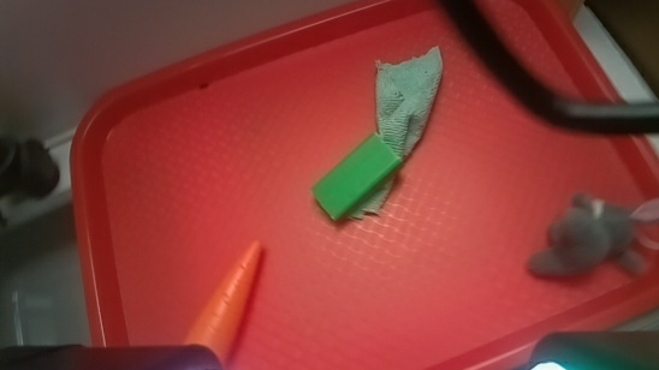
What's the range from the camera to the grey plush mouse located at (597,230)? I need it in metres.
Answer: around 0.250 m
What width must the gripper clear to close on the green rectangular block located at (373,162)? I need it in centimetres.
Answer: around 3.0 cm
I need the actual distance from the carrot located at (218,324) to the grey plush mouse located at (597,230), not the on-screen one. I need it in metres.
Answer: around 0.254 m
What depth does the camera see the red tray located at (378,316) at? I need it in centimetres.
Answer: around 27.0 cm
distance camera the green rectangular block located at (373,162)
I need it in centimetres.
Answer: around 28.0 cm
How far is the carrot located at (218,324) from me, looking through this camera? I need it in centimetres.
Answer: around 25.9 cm
